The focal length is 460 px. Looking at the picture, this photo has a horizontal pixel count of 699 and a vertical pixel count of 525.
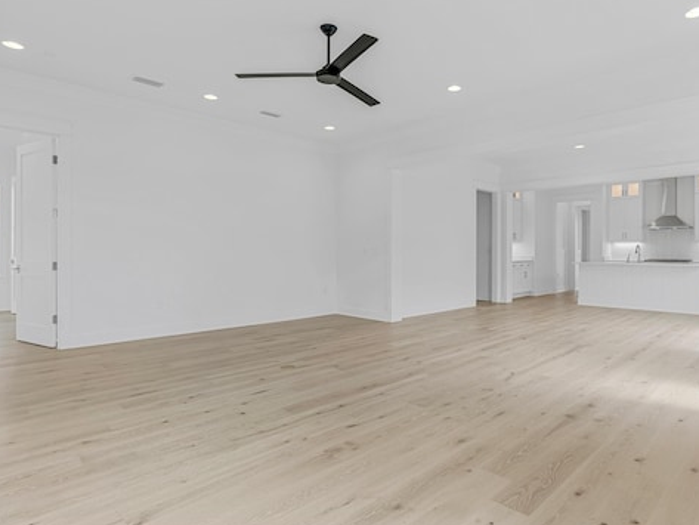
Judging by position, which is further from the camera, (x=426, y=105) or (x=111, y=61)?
(x=426, y=105)

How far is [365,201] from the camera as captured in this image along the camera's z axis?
24.6 ft

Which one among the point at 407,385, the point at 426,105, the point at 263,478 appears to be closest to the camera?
the point at 263,478

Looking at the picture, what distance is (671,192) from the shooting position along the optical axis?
952 centimetres

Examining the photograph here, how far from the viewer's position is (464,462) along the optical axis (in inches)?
95.1

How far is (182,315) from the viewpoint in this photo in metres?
6.33

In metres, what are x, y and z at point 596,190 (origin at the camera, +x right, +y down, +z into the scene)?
(5.97, -1.75, 10.67)

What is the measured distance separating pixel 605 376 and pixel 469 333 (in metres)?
2.19

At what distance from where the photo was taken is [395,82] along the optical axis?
4827 mm

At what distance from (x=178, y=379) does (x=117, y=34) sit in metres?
2.94

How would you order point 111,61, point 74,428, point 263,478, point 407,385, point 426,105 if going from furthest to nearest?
point 426,105 → point 111,61 → point 407,385 → point 74,428 → point 263,478

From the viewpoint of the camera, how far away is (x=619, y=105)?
13.9 ft

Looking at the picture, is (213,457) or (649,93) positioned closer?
(213,457)

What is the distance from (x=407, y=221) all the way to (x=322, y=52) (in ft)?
12.5

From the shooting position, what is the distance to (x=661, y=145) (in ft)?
23.0

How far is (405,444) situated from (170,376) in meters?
2.45

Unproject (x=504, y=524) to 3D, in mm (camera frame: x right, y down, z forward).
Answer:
(628, 1049, 1855)

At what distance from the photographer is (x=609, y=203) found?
1039 cm

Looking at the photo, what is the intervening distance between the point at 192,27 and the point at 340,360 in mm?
3248

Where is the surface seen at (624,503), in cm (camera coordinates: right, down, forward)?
(120, 105, 196)

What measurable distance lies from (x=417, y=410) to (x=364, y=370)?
1146 millimetres

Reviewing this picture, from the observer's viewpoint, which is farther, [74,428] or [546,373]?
[546,373]

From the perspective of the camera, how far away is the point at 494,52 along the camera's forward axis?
4.00 metres
